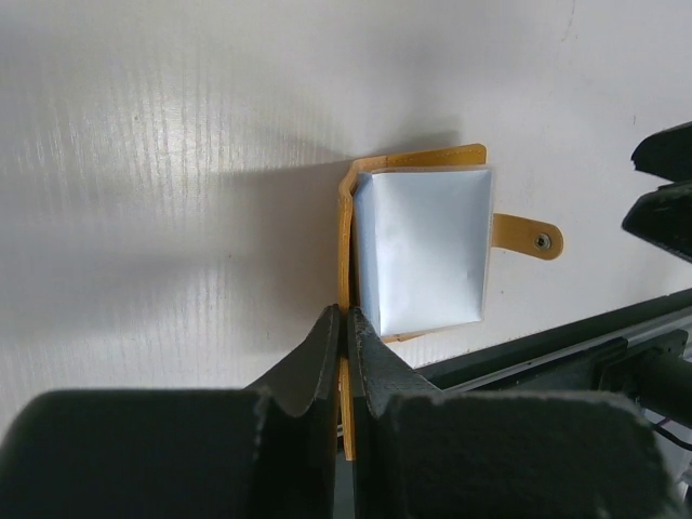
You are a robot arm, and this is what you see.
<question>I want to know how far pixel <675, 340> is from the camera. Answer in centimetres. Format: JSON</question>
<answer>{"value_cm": 47.5}</answer>
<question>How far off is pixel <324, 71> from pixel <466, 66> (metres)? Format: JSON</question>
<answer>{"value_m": 0.087}</answer>
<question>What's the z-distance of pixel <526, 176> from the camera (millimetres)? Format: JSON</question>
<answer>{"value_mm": 273}</answer>
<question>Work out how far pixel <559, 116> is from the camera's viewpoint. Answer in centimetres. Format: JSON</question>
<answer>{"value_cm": 27.6}</answer>
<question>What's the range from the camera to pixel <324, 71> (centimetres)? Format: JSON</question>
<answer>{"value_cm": 18.3}</answer>
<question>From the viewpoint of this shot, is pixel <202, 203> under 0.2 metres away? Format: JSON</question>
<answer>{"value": true}</answer>
